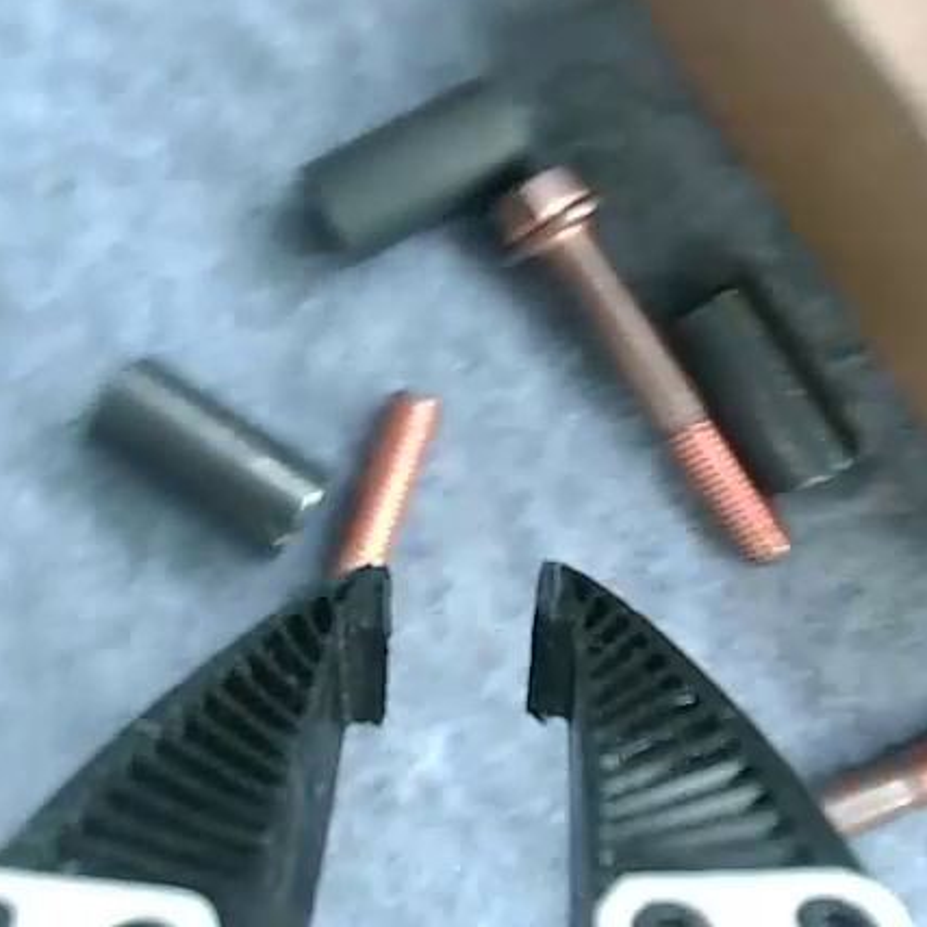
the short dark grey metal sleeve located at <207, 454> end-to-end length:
1.4 inches
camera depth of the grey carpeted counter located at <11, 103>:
6.3 inches
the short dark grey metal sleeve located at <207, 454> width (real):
0.6 inches
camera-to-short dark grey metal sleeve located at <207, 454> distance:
5.7 inches
